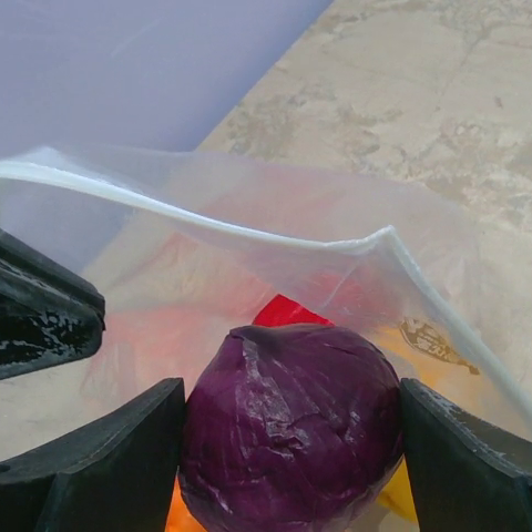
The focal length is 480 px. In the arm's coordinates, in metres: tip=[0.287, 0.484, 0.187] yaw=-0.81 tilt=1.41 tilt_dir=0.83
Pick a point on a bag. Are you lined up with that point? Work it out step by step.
Bag: pixel (293, 222)
Where the gripper would land, going straight down: (292, 390)
Gap right in the picture ≈ -0.069 m
Gap up in the picture ≈ 0.232 m
Picture right, in the arm's axes = (cos(yaw), sin(yaw)) = (cos(-0.81), sin(-0.81)) = (0.689, -0.724)
Picture up, in the arm's axes = (-sin(yaw), cos(yaw)) = (0.724, 0.689)
Move = gap right × picture right + gap up × picture up = -0.069 × (0.689, -0.724) + 0.232 × (0.724, 0.689) = (0.120, 0.210) m
Goal = tip + move = (0.287, 0.484) + (0.120, 0.210) = (0.407, 0.694) m
Distance to move = √(0.120² + 0.210²) = 0.242 m
Lined up (within 0.02 m)? 0.242 ≥ 0.02, so no
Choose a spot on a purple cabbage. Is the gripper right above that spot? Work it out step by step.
Purple cabbage: pixel (293, 429)
Where the gripper would land, going straight down: (292, 390)
Gap right in the picture ≈ 0.010 m
Gap up in the picture ≈ -0.021 m
Picture right, in the arm's axes = (cos(yaw), sin(yaw)) = (cos(-0.81), sin(-0.81)) = (0.689, -0.724)
Picture up, in the arm's axes = (-sin(yaw), cos(yaw)) = (0.724, 0.689)
Move = gap right × picture right + gap up × picture up = 0.010 × (0.689, -0.724) + (-0.021) × (0.724, 0.689) = (-0.008, -0.022) m
Goal = tip + move = (0.287, 0.484) + (-0.008, -0.022) = (0.279, 0.462) m
Distance to move = √((-0.008)² + (-0.022)²) = 0.023 m
Lined up (within 0.02 m)? 0.023 ≥ 0.02, so no
